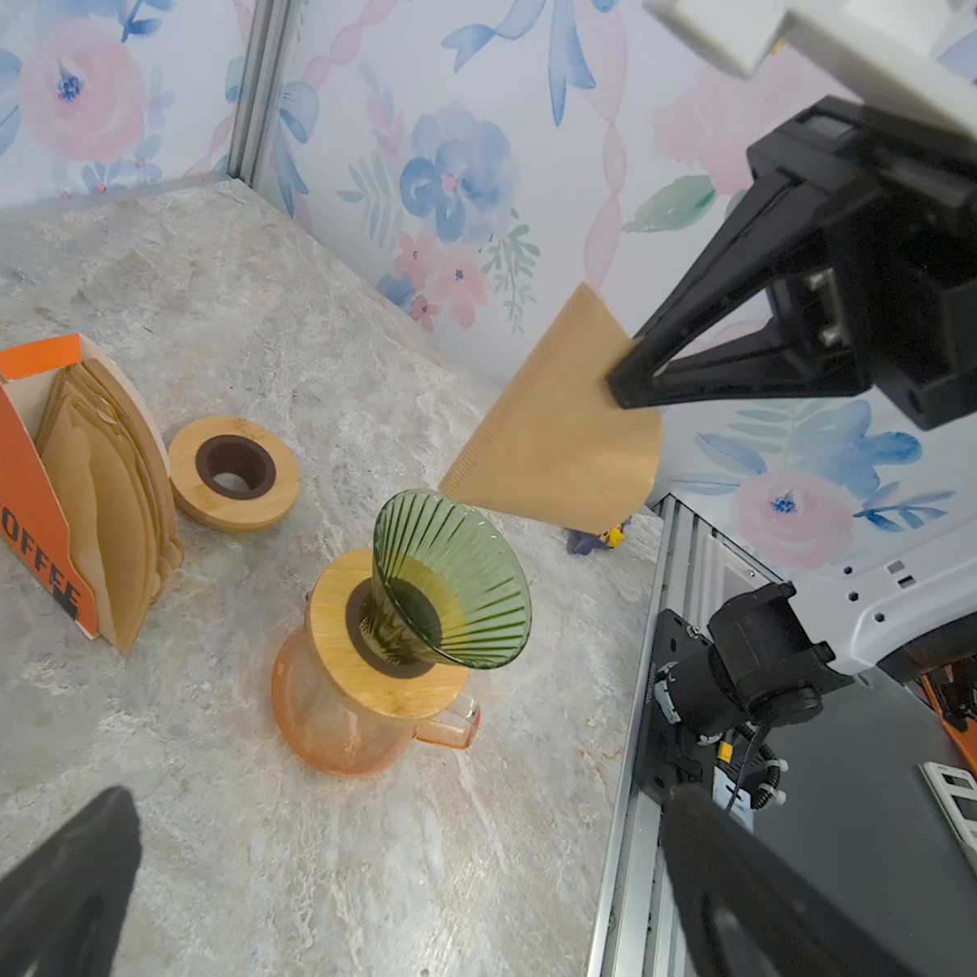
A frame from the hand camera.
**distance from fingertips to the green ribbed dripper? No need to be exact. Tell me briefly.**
Approximately 0.23 m.

